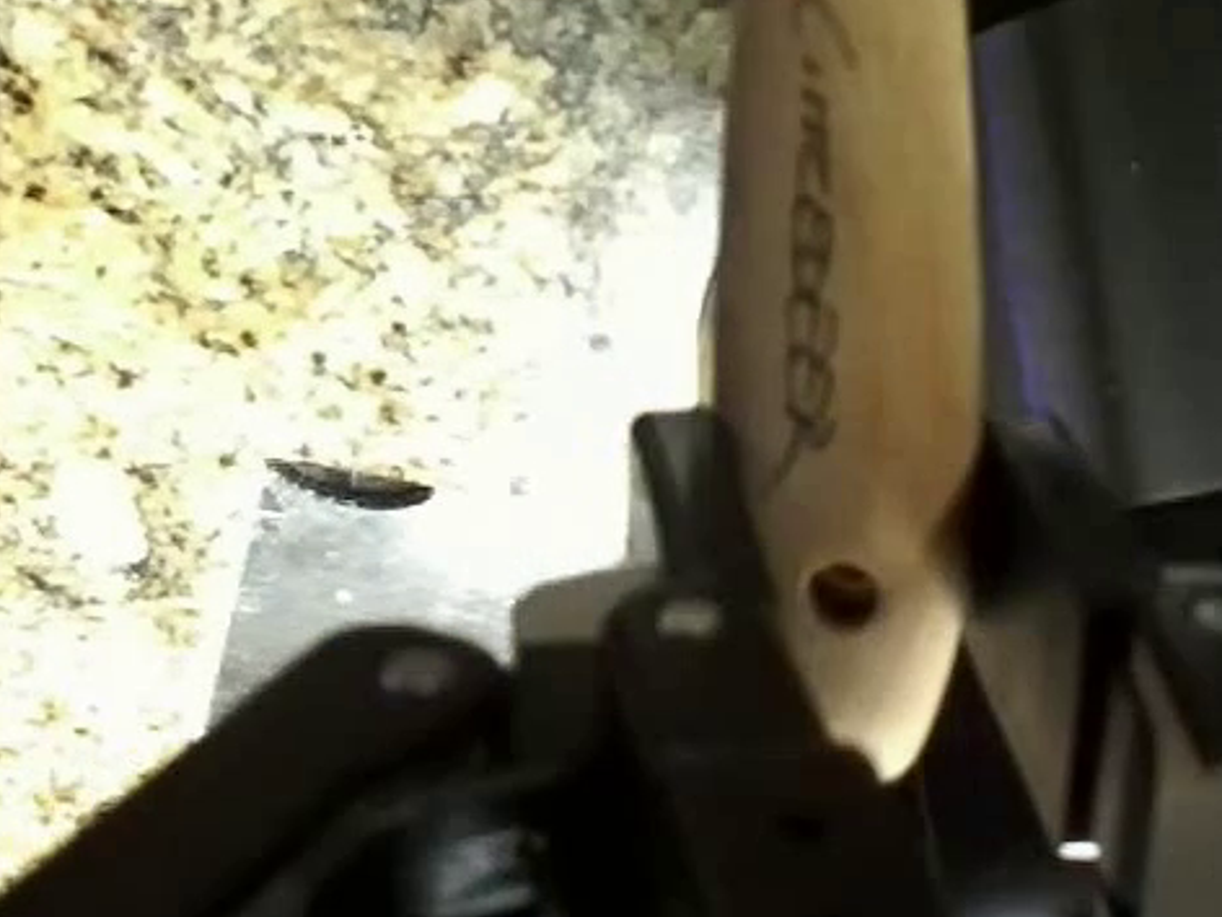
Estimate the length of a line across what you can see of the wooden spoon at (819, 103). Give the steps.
Actual size: about 2.1 cm
Opposite edges: (728, 103), (969, 103)
Size in the image = 969 - 728 = 241 px
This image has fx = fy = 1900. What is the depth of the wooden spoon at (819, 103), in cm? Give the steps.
Depth = focal length * actual size / size in the image = 1900 * 2.1 / 241 = 16.6 cm
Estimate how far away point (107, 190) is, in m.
0.545
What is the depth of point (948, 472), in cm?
16.2
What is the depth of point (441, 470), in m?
0.645
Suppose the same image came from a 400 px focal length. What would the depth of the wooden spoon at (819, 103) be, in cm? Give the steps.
Depth = focal length * actual size / size in the image = 400 * 2.1 / 241 = 3.5 cm
